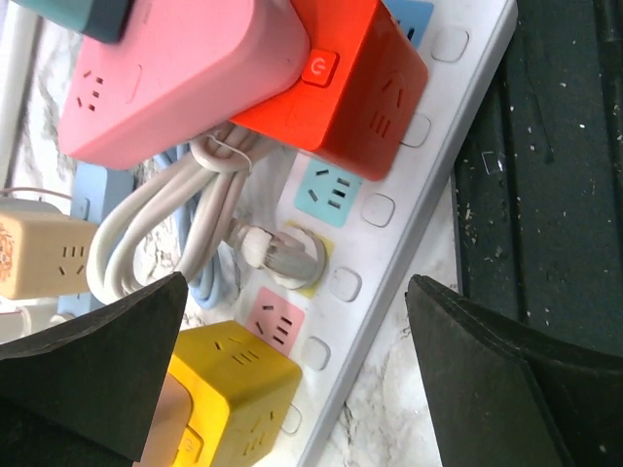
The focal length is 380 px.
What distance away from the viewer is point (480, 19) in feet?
0.558

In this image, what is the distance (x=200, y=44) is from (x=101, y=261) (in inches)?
4.41

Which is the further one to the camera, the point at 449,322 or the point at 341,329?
the point at 341,329

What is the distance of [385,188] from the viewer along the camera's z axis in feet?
0.623

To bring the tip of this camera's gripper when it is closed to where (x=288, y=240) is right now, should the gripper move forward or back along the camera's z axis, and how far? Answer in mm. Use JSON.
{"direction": "forward", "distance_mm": 54}

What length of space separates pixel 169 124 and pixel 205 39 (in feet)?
0.144

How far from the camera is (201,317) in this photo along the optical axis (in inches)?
11.27

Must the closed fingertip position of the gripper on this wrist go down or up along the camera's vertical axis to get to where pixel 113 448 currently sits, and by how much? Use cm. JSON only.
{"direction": "down", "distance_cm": 3.4}

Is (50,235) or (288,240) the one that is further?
(50,235)

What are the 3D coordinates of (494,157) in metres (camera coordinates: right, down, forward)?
(0.095, -0.043, 0.200)

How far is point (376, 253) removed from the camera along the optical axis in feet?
0.629

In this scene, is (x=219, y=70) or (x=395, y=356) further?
(x=395, y=356)

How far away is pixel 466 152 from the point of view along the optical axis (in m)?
0.209

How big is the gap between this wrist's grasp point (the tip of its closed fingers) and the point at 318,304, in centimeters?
6.0

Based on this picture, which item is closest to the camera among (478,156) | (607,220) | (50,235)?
(607,220)

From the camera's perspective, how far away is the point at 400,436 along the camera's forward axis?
212 mm

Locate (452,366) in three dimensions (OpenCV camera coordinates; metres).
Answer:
(0.038, 0.035, 0.103)

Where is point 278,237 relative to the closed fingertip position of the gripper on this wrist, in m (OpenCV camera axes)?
(-0.013, -0.019, 0.056)

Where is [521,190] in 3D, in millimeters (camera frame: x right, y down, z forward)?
(103, -24, 189)

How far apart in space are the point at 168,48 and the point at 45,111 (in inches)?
14.39

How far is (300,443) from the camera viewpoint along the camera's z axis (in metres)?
0.208

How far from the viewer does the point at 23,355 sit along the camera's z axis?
73mm

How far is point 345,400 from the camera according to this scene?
225 mm

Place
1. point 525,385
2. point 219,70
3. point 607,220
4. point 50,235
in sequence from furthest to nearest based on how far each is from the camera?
point 50,235 → point 607,220 → point 219,70 → point 525,385

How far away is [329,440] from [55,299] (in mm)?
287

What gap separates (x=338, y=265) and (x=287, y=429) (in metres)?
0.097

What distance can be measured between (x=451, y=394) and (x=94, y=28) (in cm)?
18.3
